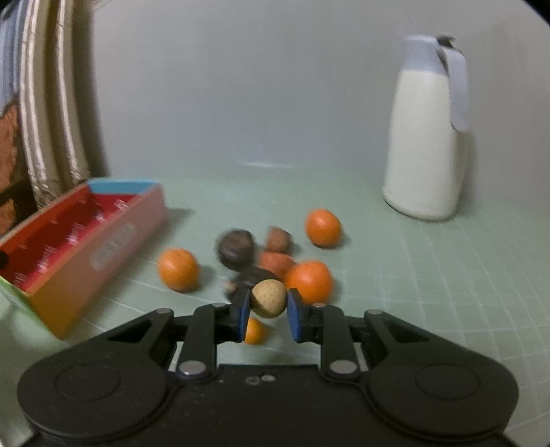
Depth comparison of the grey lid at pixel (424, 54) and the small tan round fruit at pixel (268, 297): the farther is the grey lid.
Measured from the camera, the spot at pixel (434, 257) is 25 centimetres away.
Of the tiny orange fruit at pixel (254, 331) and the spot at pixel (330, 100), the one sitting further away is the spot at pixel (330, 100).
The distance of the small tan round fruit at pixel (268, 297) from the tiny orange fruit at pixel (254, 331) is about 6 centimetres.
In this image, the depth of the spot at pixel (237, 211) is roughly 36 centimetres.
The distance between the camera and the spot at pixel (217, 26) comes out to 37 centimetres.
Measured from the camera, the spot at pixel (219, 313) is 10 centimetres away.
